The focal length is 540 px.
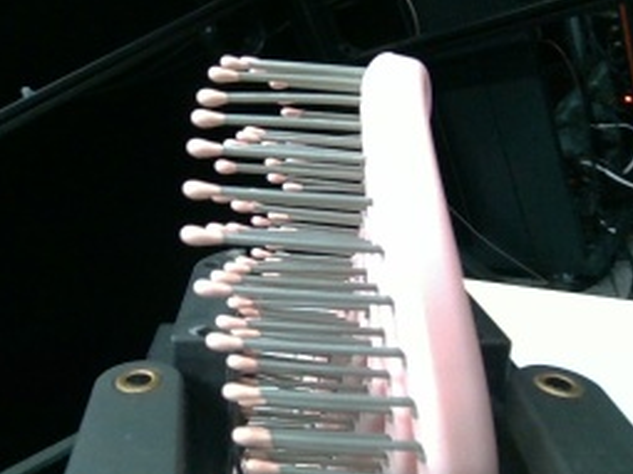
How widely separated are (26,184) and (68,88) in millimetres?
190

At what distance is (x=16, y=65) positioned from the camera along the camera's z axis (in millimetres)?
893

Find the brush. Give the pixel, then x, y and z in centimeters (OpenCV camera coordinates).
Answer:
(433, 316), at (1.3, 0.9, 6.5)

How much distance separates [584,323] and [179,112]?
89.4 cm

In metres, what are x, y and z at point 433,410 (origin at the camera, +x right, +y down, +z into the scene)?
(0.013, 0.020, 0.062)

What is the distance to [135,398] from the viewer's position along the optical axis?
0.065 metres

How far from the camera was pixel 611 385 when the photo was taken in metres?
0.361

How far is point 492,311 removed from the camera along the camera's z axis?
18.83 inches

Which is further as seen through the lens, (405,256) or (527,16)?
(527,16)

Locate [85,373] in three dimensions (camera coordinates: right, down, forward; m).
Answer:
(-0.461, 0.273, 1.030)

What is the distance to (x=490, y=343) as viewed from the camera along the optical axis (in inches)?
2.98

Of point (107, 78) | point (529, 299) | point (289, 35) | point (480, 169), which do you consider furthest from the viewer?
point (480, 169)

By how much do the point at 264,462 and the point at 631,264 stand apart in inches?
64.07

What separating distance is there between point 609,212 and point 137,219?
3.851 ft

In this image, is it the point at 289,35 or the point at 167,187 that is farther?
the point at 289,35

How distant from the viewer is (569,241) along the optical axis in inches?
54.17

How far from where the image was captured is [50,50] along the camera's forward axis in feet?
3.039

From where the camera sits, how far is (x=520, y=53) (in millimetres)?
1183
